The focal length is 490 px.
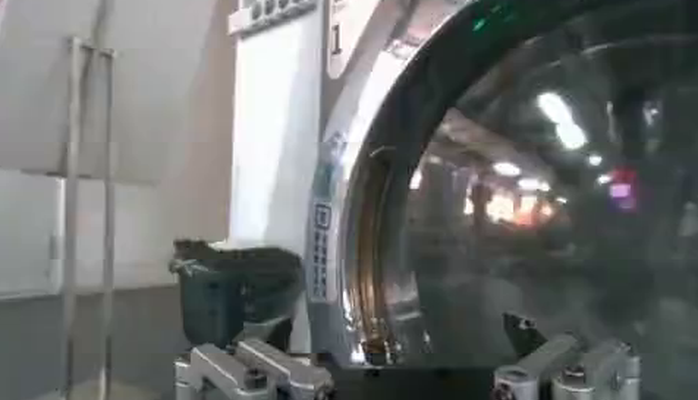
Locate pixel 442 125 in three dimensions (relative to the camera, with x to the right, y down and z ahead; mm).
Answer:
(84, -67, 434)

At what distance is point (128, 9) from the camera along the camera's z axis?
4.685 ft

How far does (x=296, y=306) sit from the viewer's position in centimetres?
180.1

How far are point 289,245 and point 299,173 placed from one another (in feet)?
0.905

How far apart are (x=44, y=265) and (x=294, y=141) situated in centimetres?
217.2

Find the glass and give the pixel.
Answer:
[607, 180]

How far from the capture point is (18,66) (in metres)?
1.265

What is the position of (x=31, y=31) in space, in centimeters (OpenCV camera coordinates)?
(-79.6, -42.3, 126.7)

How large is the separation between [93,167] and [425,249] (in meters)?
1.297

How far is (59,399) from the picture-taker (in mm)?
1483

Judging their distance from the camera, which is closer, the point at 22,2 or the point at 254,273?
the point at 22,2

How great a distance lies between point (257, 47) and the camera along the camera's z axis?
206.7cm

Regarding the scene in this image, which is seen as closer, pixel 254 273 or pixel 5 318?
pixel 254 273

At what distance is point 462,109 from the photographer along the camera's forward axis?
16.61 inches

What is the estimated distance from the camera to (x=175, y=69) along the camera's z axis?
156.6 centimetres

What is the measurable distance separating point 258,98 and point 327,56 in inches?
61.59

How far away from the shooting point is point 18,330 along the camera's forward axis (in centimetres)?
232.0

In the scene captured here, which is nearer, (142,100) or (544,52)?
(544,52)
